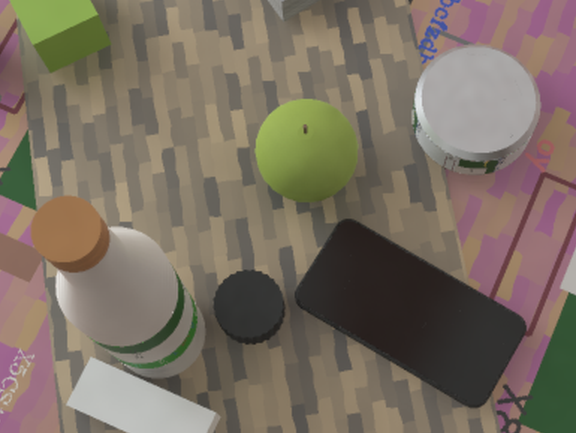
Query: In this picture, how far from the camera is the block near (57, 14), in inches?
Result: roughly 26.5 inches
Query: Depth of the cap near (249, 306) from the viewer, in inches?
Result: roughly 24.6 inches
Query: What's the z-distance of the spot at (289, 158) from the camera, in inches?
Result: roughly 24.3 inches
Query: What distance is there between the block near (57, 14) and the cap near (249, 306), in inches?
Result: roughly 9.3 inches
Query: camera to the spot at (482, 120) distance pls
(Unit: inches)
Result: roughly 25.4 inches
Query: camera to the spot at (557, 366) distance pls
(Unit: inches)
Result: roughly 24.7 inches
